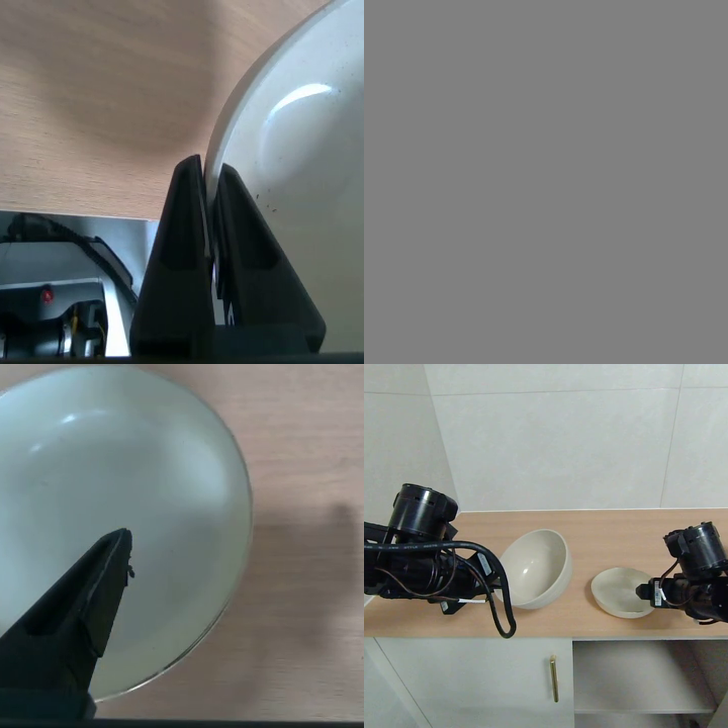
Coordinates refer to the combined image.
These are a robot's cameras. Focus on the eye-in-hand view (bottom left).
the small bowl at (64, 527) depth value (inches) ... 7.1
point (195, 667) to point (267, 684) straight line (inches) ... 1.2
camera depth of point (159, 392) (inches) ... 6.4
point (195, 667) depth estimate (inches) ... 5.5
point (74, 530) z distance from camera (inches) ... 7.0
